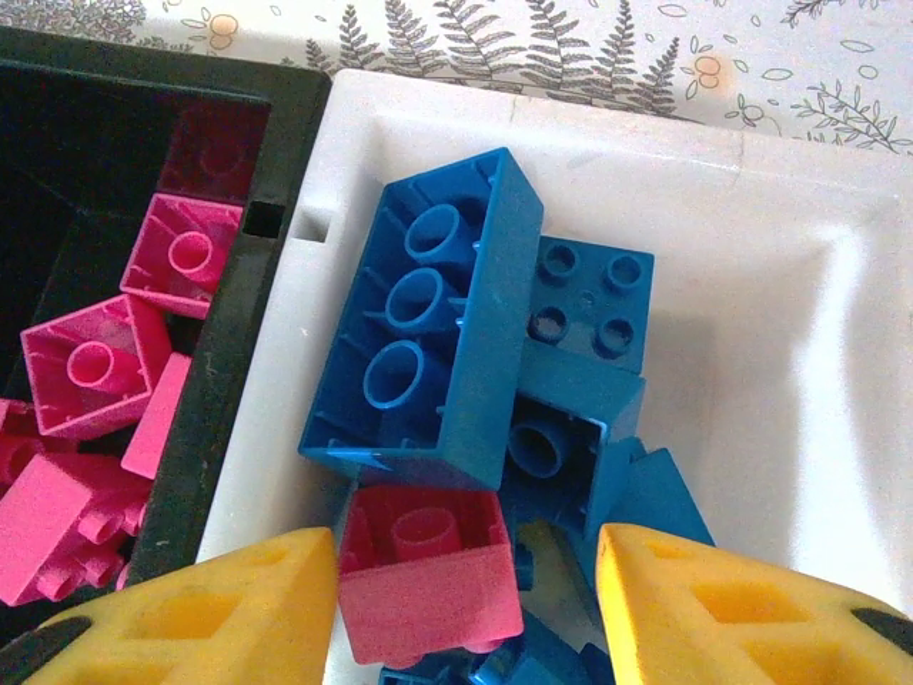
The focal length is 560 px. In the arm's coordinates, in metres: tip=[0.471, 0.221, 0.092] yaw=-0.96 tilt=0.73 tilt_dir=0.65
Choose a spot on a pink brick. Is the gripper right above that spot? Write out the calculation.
Pink brick: pixel (428, 570)
Where the gripper would land: (469, 549)
Offset right in the picture: about -0.007 m
Offset up in the picture: about -0.003 m
Picture right, in the arm's axes = (cos(yaw), sin(yaw)) = (cos(-0.96), sin(-0.96)) = (0.574, -0.819)
Picture up, in the arm's axes = (-sin(yaw), cos(yaw)) = (0.819, 0.574)
Move = offset right * picture right + offset up * picture up = -0.007 * (0.574, -0.819) + (-0.003) * (0.819, 0.574) = (-0.006, 0.004) m
Goal = tip + move = (0.471, 0.221) + (-0.006, 0.004) = (0.465, 0.225) m
Length of the move = sqrt((-0.006)^2 + 0.004^2) = 0.007 m
Lined up (within 0.02 m)? 0.007 < 0.02, so yes
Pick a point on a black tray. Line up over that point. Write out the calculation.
Black tray: pixel (143, 72)
Where the gripper would land: (469, 549)
Offset right in the picture: about -0.070 m
Offset up in the picture: about 0.101 m
Picture right, in the arm's axes = (cos(yaw), sin(yaw)) = (cos(-0.96), sin(-0.96)) = (0.574, -0.819)
Picture up, in the arm's axes = (-sin(yaw), cos(yaw)) = (0.819, 0.574)
Move = offset right * picture right + offset up * picture up = -0.070 * (0.574, -0.819) + 0.101 * (0.819, 0.574) = (0.043, 0.115) m
Goal = tip + move = (0.471, 0.221) + (0.043, 0.115) = (0.514, 0.336) m
Length of the move = sqrt(0.043^2 + 0.115^2) = 0.123 m
Lined up to begin with (within 0.02 m)? 0.123 >= 0.02, so no
